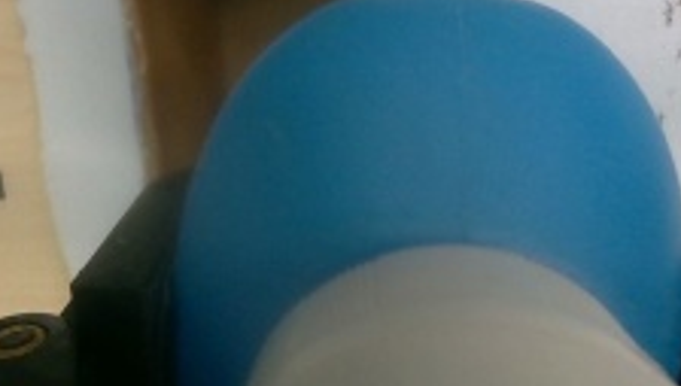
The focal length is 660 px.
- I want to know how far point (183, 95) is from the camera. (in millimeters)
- Roughly 334 mm.
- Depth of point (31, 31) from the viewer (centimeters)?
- Roughly 44.0 cm.
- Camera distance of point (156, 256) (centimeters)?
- Roughly 8.1 cm.
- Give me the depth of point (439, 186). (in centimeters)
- Roughly 7.2 cm.
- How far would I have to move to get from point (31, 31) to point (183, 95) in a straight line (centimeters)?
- Roughly 17.8 cm.
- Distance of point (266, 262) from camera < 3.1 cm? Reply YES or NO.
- NO.
